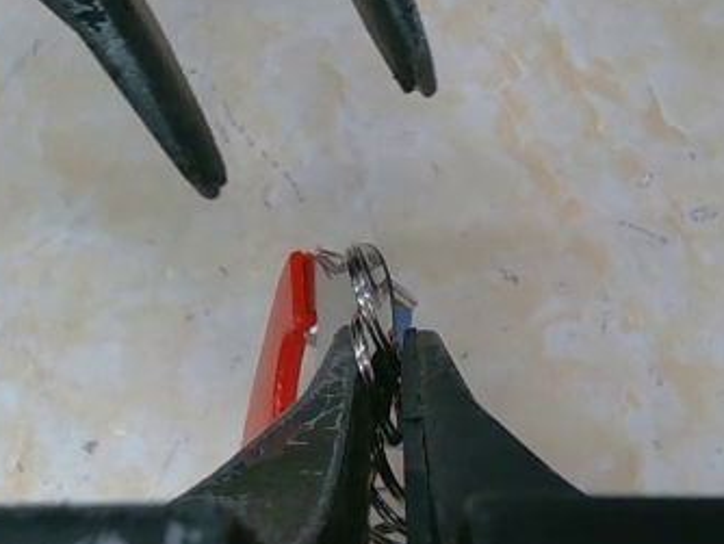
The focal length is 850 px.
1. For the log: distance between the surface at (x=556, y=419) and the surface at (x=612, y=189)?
about 0.090 meters
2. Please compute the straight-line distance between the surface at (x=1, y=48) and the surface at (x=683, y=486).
about 0.289 meters
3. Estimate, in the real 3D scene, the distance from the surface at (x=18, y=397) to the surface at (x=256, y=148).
about 0.115 meters
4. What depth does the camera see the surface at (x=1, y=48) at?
about 0.320 meters
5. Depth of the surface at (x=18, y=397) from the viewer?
about 0.279 meters
